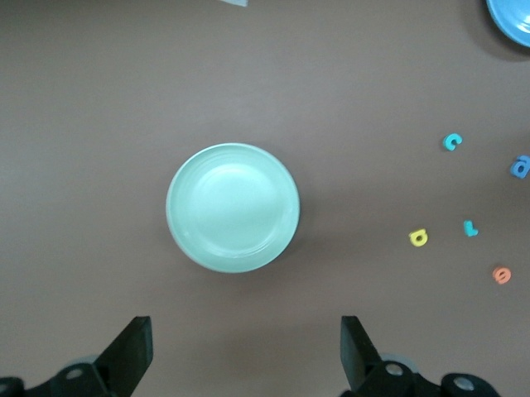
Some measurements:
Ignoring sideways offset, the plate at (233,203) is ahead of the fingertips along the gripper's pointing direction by 335 millimetres.
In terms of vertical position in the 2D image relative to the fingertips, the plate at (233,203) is further up.
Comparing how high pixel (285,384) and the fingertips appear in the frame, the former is lower.
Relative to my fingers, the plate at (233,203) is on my left.
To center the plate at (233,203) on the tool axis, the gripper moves 43 millimetres left and 32 millimetres up.
